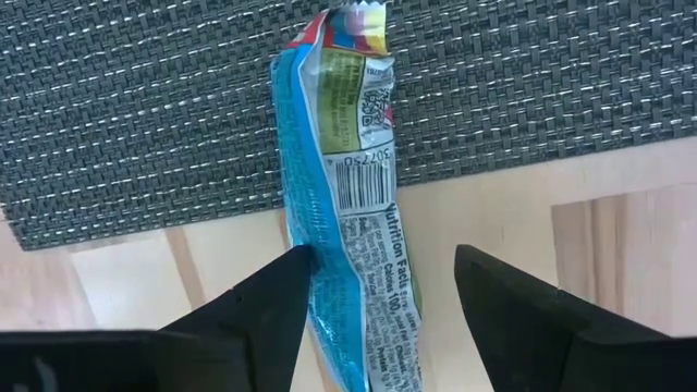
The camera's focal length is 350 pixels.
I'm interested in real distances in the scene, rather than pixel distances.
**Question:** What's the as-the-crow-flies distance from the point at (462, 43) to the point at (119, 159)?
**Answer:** 4.9in

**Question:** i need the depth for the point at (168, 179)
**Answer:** 5.0in

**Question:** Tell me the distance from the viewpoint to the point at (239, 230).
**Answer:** 5.1in

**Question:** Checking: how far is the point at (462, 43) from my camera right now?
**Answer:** 4.2in

